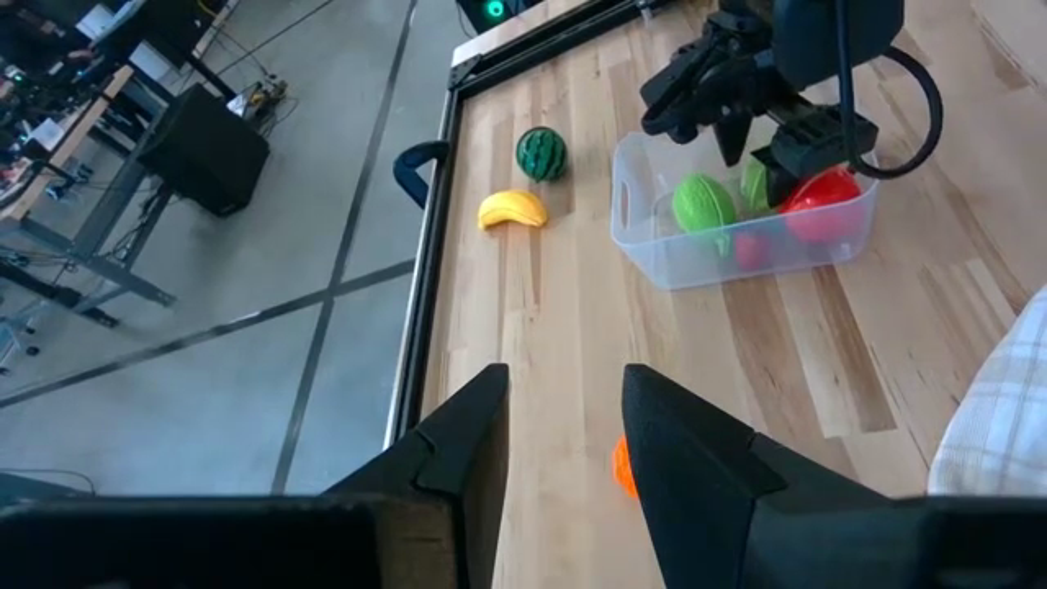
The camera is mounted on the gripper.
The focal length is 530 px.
I'm about to grab the dark green toy. How wide is it?
1. 9 millimeters
2. 59 millimeters
3. 17 millimeters
4. 32 millimeters

2

Need depth of the dark green toy from the camera.
1. 609 millimeters
2. 2397 millimeters
3. 307 millimeters
4. 1209 millimeters

1

